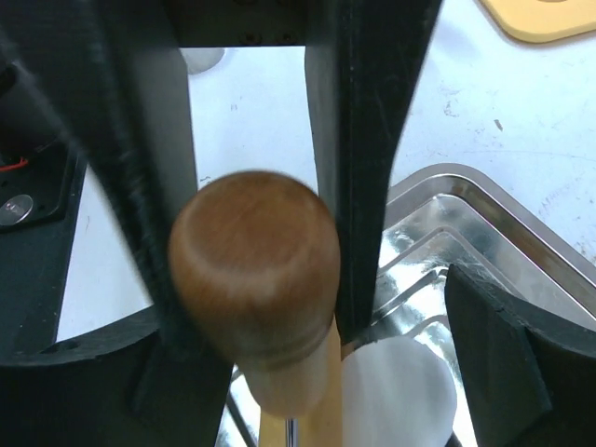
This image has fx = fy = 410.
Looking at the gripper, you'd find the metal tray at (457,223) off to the right in this shot.
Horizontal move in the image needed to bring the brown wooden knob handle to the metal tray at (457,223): right.
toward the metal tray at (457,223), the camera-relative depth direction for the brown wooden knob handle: farther
